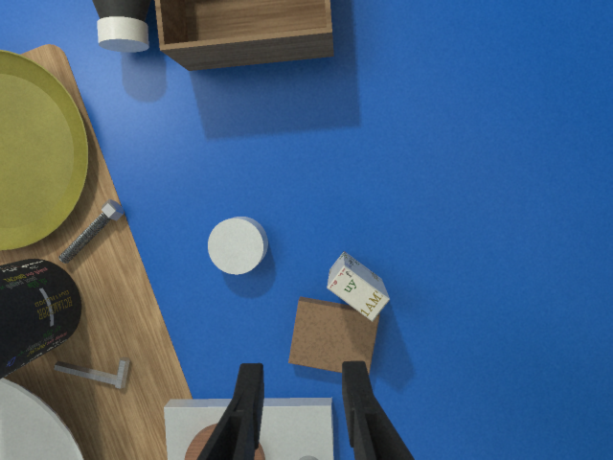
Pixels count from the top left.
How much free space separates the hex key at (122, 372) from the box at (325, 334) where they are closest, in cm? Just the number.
11
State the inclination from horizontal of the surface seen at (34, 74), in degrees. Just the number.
28
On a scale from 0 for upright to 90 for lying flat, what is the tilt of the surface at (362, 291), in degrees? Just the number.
90
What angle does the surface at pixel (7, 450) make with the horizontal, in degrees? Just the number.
0
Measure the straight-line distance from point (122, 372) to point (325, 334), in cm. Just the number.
15
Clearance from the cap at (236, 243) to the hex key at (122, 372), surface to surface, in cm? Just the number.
10
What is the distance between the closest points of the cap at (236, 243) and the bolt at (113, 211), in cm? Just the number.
6
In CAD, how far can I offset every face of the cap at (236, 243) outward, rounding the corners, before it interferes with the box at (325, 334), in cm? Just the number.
4
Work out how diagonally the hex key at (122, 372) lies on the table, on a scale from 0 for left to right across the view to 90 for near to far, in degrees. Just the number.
12
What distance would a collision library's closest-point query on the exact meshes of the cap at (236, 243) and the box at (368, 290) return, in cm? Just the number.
4
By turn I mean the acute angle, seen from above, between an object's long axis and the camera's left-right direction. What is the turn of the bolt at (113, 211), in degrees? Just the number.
43
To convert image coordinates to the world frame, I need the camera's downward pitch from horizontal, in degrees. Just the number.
83
